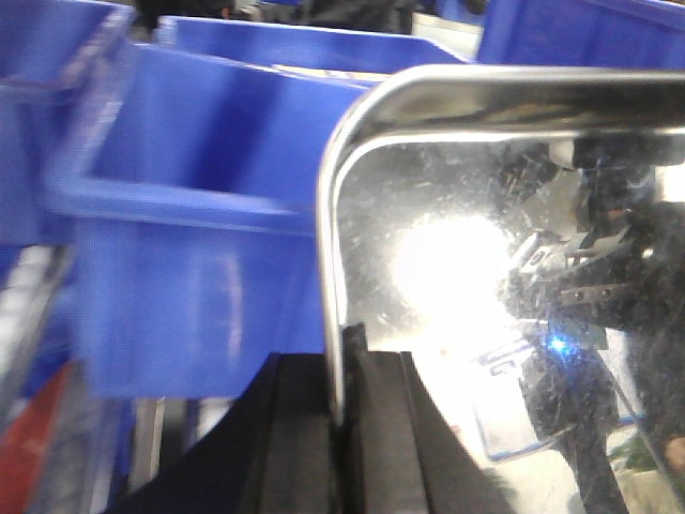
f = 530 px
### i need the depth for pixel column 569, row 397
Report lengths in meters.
0.15 meters from the camera.

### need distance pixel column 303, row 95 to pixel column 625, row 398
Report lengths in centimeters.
Straight line: 52 centimeters.

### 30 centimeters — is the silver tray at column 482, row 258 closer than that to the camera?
Yes

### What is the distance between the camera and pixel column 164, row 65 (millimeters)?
I'd say 588 millimeters.

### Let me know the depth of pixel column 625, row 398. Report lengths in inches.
Close to 6 inches.

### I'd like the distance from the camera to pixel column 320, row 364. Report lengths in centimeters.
11 centimeters or so.

